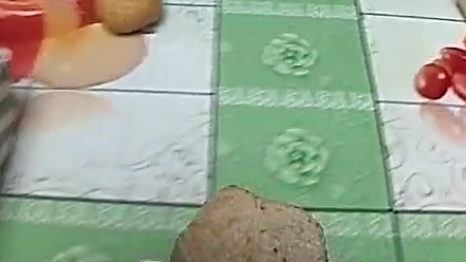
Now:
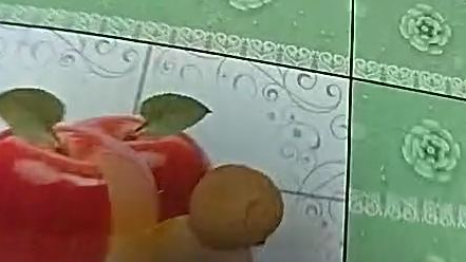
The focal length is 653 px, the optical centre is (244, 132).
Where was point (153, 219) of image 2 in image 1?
[75, 26]
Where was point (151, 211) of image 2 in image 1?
[74, 23]
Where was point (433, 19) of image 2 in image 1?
out of view
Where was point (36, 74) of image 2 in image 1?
out of view
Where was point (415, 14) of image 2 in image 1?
out of view
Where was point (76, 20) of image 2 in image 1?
out of view
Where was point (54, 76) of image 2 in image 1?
out of view
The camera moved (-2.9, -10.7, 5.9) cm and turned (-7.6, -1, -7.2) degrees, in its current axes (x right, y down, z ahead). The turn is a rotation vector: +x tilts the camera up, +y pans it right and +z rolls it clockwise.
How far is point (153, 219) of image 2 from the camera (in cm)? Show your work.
Match in image 1: (75, 26)
Lens distortion: too large to triangulate
Depth ≈ 18.3 cm
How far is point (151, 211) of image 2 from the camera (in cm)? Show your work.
Match in image 1: (74, 23)
Lens distortion: too large to triangulate
Depth ≈ 18.4 cm
